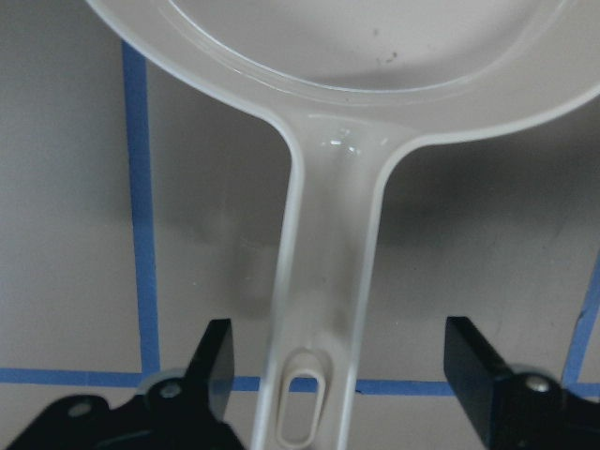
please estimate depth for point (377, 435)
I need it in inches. Around 10.2 inches.
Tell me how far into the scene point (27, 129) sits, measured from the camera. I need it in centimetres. Around 19.5 centimetres.
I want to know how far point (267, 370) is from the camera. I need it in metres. Around 0.139 metres.
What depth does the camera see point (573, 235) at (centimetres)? Around 22.3 centimetres.
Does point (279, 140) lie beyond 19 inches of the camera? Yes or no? No.
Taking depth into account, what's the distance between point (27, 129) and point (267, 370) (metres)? Around 0.154 metres.
